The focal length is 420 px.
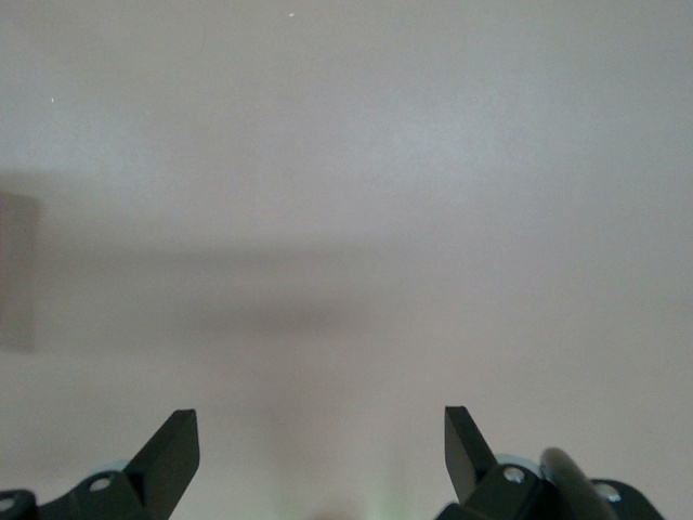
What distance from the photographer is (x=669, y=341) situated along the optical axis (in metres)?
0.599

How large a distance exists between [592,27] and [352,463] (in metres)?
0.705

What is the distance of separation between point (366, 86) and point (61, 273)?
0.535 metres

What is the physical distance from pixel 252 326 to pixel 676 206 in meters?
0.620

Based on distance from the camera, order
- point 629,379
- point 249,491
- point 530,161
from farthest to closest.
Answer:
point 249,491
point 629,379
point 530,161

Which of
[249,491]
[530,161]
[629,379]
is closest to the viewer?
[530,161]

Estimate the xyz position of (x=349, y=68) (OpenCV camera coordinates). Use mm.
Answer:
(0, -259, 561)

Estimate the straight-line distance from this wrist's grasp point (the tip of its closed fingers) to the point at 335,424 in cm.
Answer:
52.6

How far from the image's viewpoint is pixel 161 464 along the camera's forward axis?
0.120 metres

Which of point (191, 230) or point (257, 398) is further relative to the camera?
point (257, 398)

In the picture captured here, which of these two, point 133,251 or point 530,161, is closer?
point 530,161

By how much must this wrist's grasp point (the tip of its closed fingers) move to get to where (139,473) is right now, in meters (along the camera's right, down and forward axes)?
(-0.046, -0.002, -0.051)

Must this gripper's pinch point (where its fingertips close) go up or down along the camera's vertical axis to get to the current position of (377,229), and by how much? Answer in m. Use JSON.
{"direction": "up", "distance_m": 0.106}

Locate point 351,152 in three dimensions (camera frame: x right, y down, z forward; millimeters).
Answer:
(3, -151, 579)

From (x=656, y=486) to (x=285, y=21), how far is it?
87.4cm

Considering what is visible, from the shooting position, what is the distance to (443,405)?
63.6 centimetres

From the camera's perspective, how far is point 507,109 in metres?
0.557

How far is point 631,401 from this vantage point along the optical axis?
0.618 meters

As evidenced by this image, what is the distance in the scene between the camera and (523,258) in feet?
1.939

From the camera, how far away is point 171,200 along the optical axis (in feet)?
1.990

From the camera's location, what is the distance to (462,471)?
128 millimetres

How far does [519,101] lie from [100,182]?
0.601 metres

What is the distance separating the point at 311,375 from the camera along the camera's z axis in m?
0.641

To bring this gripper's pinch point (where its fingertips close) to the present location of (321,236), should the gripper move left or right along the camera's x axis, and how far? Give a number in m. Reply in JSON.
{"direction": "left", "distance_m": 0.030}

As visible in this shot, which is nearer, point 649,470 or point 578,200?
point 578,200

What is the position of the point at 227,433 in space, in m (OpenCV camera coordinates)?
(-0.194, 0.275, 0.667)

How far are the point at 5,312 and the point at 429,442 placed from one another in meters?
0.694
